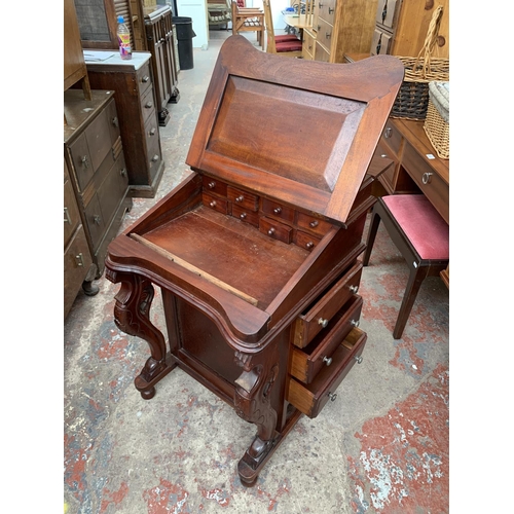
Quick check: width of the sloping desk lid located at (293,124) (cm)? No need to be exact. About 52cm across.
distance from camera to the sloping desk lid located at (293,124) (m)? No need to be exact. I'd estimate 1.51m.
